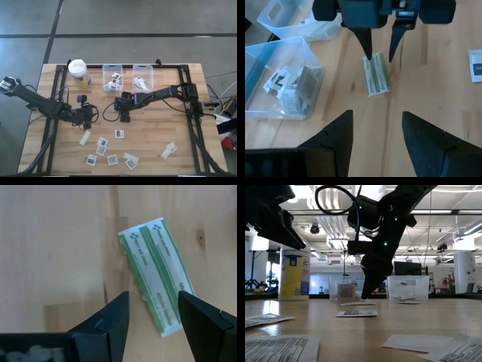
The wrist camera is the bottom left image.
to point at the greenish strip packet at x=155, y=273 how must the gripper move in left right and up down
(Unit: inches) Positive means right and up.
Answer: (0.0, 0.4)
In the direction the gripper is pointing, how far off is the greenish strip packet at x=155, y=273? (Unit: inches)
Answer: 0.9
